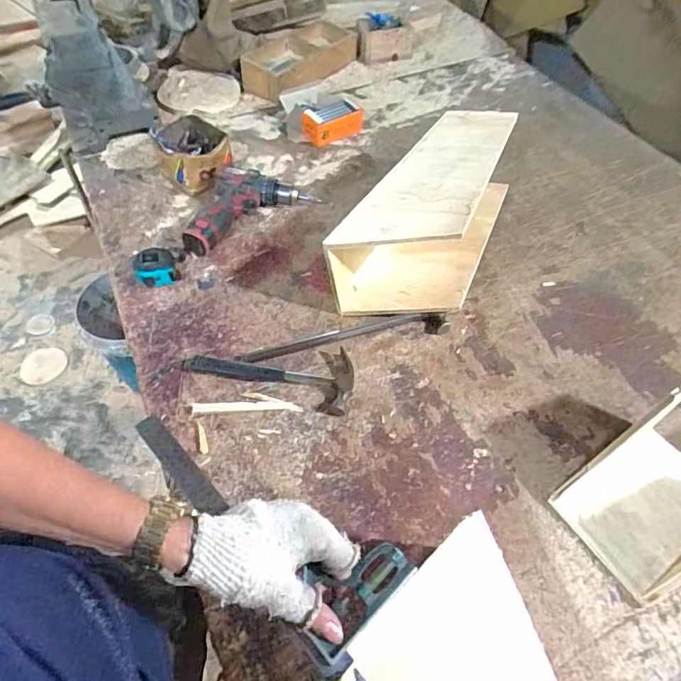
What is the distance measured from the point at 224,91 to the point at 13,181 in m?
1.358

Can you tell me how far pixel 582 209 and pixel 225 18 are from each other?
0.840 meters

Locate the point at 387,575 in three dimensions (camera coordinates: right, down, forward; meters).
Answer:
(0.039, 0.196, 0.409)

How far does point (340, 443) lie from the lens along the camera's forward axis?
2.039 ft

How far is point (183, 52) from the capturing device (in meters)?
1.104

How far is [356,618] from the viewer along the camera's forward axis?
0.388 m

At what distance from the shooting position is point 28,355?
5.084 feet

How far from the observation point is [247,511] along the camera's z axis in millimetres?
391

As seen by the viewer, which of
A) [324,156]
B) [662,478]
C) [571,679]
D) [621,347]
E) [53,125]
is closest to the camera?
[571,679]

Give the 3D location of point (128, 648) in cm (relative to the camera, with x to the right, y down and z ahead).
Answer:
(-16.3, 23.6, 37.5)

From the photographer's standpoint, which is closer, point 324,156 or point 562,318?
point 562,318

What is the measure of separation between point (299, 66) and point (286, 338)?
69.5 cm

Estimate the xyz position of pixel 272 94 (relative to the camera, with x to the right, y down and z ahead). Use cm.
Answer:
(-15.0, -54.3, 108.2)

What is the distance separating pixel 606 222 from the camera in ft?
2.703

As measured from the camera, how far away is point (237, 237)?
0.845 meters

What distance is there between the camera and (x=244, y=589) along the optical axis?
354 mm

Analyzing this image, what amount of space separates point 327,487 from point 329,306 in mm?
276

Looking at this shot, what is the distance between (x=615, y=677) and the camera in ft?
1.557

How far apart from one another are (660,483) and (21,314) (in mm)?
1807

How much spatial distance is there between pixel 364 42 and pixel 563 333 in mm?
782

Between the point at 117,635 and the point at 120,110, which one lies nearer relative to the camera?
the point at 117,635

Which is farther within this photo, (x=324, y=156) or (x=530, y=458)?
(x=324, y=156)

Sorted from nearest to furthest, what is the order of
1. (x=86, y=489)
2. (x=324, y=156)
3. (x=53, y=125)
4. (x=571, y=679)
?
(x=86, y=489)
(x=571, y=679)
(x=324, y=156)
(x=53, y=125)
